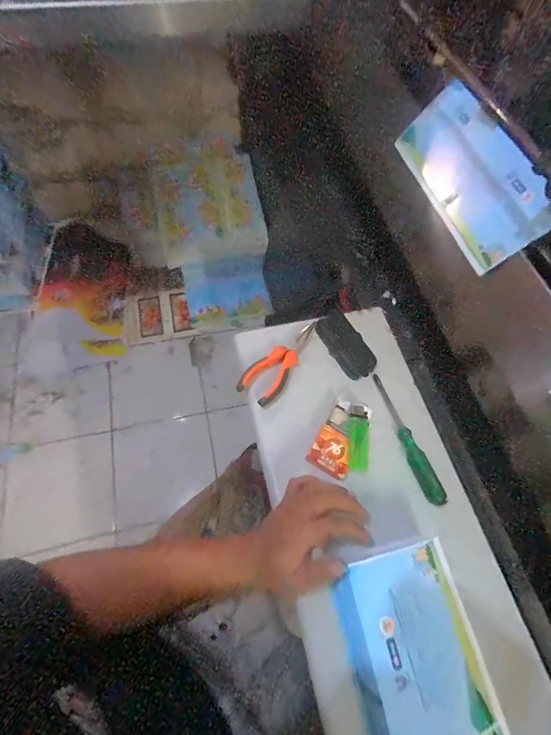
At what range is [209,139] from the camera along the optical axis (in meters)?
1.15

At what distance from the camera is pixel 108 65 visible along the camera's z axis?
991mm

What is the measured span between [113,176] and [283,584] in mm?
1395

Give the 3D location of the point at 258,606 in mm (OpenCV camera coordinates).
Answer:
(-23, 320, 460)

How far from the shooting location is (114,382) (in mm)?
1224

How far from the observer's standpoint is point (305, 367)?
50.8 centimetres

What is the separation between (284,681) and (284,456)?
26.8cm

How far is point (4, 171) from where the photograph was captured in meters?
1.18

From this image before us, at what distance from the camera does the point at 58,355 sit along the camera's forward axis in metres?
1.24

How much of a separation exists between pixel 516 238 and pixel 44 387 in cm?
138.6

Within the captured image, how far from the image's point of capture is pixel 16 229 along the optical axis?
121.0 cm

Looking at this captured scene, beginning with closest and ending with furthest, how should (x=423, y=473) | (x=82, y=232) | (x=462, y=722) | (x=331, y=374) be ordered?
(x=462, y=722)
(x=423, y=473)
(x=331, y=374)
(x=82, y=232)

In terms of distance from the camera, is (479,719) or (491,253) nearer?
(479,719)

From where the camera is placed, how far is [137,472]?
3.446 ft

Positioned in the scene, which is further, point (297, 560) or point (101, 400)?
point (101, 400)

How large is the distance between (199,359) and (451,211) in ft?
3.04

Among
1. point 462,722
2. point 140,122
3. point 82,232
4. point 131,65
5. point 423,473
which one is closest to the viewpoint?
point 462,722

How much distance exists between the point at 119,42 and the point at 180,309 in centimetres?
78.9

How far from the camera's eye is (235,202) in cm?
120.4

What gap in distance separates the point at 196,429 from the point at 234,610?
701 millimetres

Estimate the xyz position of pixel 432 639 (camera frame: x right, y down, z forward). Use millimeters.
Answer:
(151, 262, 331)

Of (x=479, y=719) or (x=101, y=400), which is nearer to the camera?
(x=479, y=719)

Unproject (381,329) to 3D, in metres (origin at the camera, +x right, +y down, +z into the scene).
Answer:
(0.167, -0.060, 0.540)
